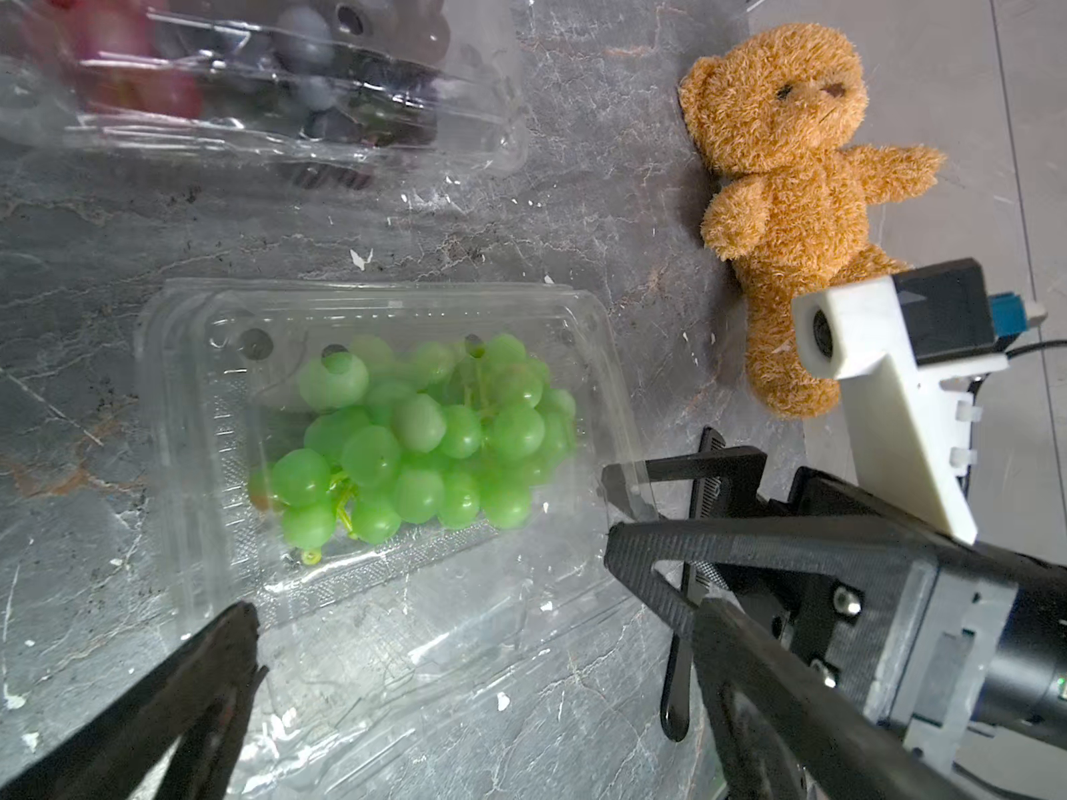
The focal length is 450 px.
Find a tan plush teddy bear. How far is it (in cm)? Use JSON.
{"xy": [776, 101], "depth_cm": 35.4}
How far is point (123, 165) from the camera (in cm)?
15.9
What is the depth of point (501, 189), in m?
0.27
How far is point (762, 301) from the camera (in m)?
0.39
